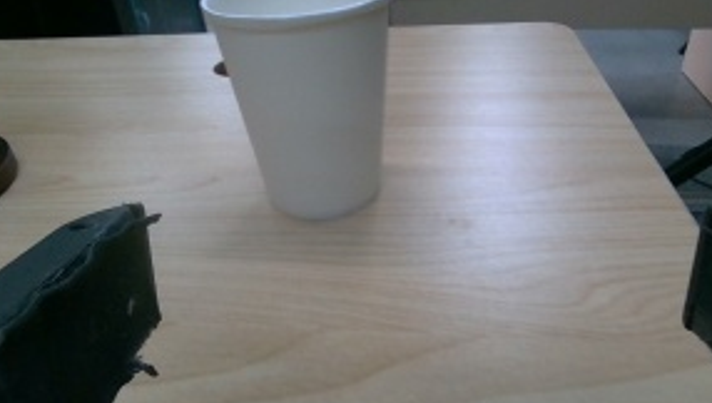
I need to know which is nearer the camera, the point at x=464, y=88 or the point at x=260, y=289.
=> the point at x=260, y=289
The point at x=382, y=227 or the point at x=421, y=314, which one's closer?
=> the point at x=421, y=314
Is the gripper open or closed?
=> The gripper is open.
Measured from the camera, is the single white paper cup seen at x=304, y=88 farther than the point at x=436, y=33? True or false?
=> false
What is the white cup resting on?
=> The white cup is resting on a light wood-grain table.
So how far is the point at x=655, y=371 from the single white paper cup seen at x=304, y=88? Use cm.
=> around 14.7 centimeters
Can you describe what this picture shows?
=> A plain white cup stands on a light wood-grain table, with the dark fingers of a gripper showing at the left and right edges.
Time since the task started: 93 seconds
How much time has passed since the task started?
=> 93 seconds have passed since the task started.
